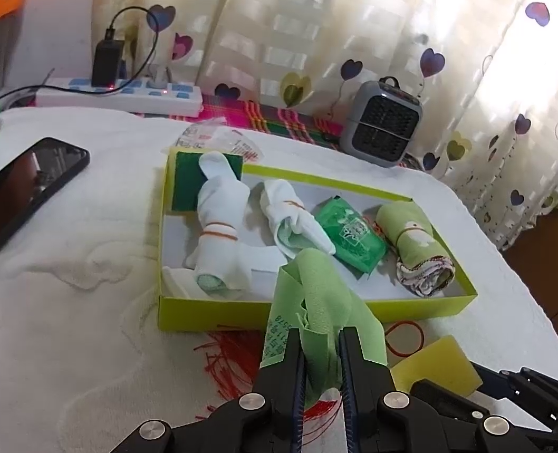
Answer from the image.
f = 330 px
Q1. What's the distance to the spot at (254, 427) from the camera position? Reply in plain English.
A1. Judging by eye, the spot at (254, 427) is 0.07 meters from the camera.

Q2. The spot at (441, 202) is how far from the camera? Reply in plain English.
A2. The camera depth at the spot at (441, 202) is 0.50 meters.

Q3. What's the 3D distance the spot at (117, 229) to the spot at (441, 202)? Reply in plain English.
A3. The direct distance between the spot at (117, 229) and the spot at (441, 202) works out to 0.48 meters.

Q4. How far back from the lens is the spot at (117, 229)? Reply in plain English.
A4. Measured from the camera, the spot at (117, 229) is 0.24 meters away.

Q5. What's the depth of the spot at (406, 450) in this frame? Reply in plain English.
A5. Judging by eye, the spot at (406, 450) is 0.05 meters from the camera.

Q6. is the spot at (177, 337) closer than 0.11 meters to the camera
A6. Nope.

